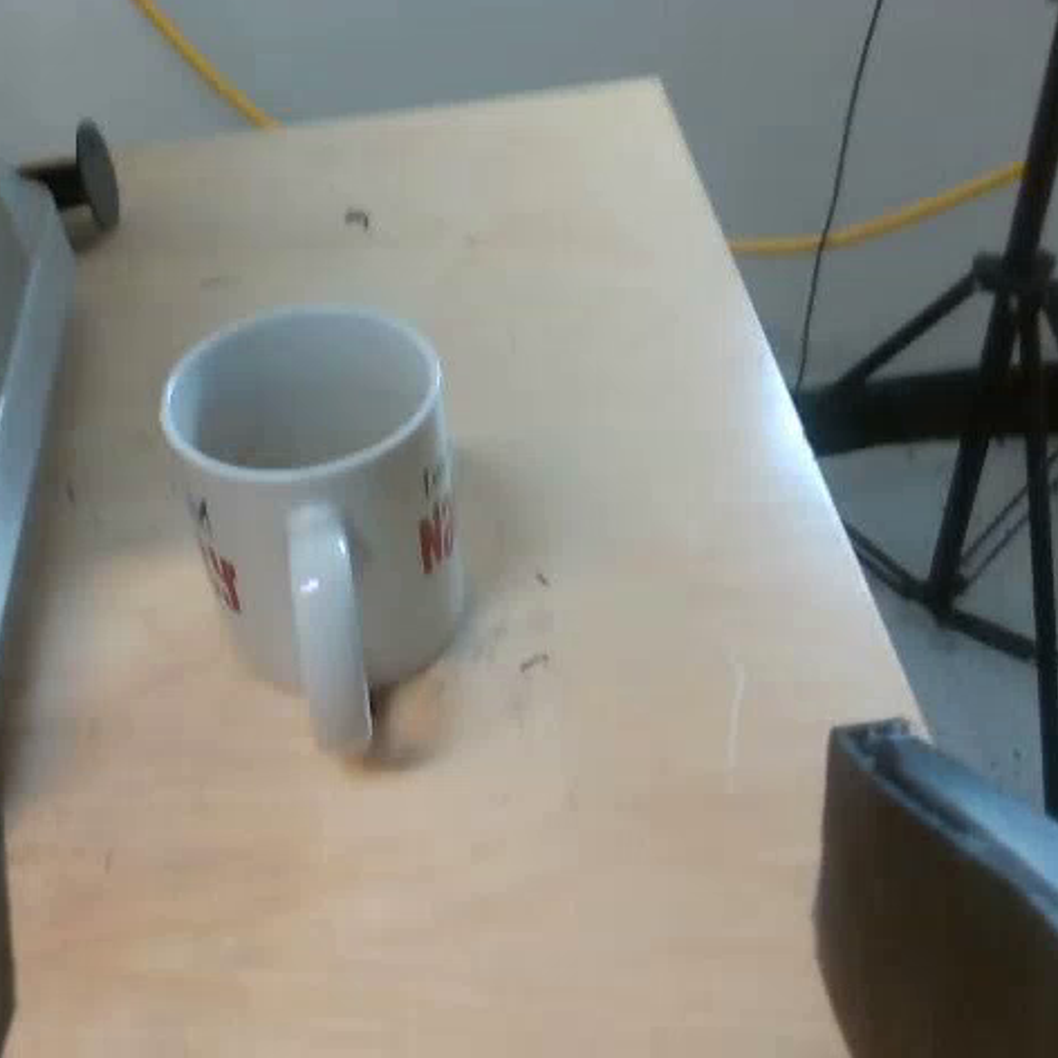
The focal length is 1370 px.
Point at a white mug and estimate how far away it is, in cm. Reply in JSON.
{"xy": [312, 498], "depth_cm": 36.4}
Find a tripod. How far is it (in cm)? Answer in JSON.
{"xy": [1003, 409], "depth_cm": 120.4}
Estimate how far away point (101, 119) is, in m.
1.183
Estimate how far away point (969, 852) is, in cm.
8.6
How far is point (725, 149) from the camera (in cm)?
127.9
